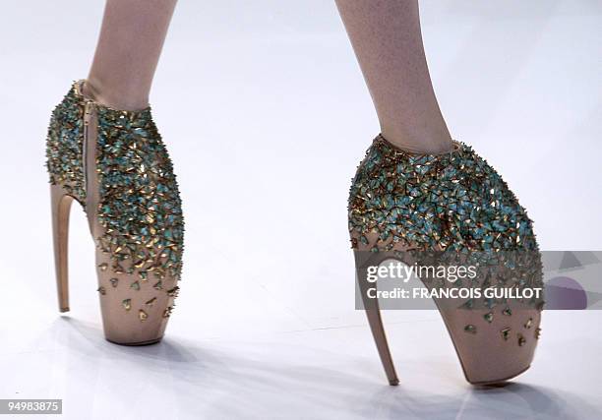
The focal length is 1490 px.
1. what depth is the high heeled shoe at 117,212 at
It's about 159.2 centimeters away.
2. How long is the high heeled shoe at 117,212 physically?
It measures roughly 29.0 centimeters.
